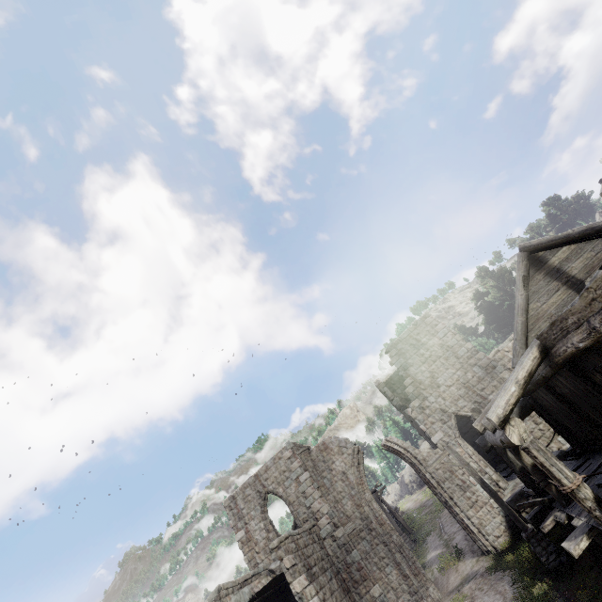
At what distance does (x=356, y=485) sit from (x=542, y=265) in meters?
15.1

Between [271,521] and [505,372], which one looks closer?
[505,372]

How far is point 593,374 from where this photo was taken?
6.78 m

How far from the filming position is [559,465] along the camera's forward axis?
6668 mm

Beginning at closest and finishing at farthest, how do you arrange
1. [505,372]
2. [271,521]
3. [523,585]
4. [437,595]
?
[523,585], [437,595], [505,372], [271,521]

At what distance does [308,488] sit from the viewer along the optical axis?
1844 centimetres

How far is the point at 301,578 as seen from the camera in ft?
41.7

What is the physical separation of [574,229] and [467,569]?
652 inches

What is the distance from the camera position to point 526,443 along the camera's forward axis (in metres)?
7.04

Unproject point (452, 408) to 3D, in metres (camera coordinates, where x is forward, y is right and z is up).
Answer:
(18.00, 9.08, -6.44)

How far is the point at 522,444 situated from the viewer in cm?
717

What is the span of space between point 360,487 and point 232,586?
797 cm

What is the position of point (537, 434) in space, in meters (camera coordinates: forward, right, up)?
(16.00, 12.57, -7.07)

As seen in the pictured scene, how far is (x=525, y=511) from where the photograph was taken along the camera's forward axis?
13.1 m

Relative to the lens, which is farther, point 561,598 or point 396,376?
point 396,376

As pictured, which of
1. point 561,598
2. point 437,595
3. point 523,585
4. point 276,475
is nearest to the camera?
point 561,598

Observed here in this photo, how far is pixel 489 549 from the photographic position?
14.5 m

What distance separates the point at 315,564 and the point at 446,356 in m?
13.6

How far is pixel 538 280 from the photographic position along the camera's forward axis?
12.6 metres

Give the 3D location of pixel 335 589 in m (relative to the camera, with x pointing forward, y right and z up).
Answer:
(14.43, 1.65, -13.82)

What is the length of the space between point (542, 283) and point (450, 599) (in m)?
15.3

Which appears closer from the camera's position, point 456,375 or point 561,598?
point 561,598

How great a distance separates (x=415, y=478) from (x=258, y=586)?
53813 mm
